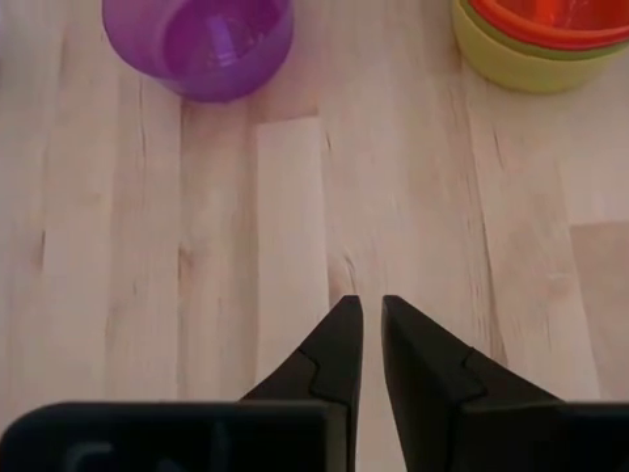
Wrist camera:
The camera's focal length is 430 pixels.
gripper advance needed to reach the yellow bowl at (523, 64) (centimeters) = 15.2
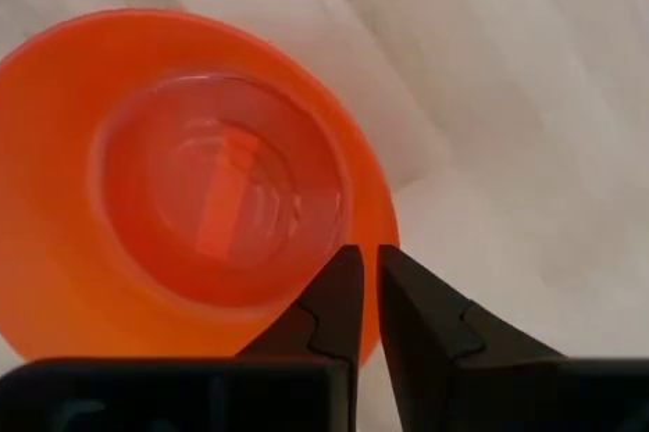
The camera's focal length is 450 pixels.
gripper advance needed to reach the orange bowl at (168, 241) (centimeters) = 4.6
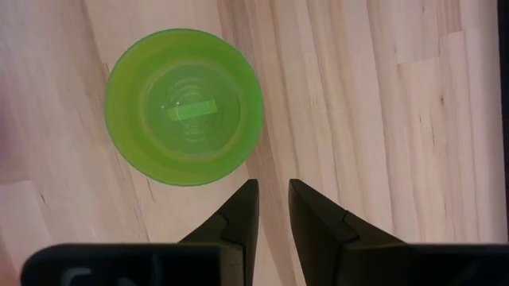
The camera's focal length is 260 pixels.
gripper advance needed to reach the green bowl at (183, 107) (centimeters) = 13.6
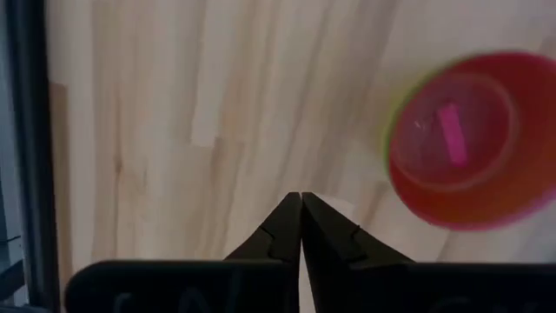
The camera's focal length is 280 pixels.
gripper advance needed to reach the pink bowl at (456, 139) (centimeters) = 12.4
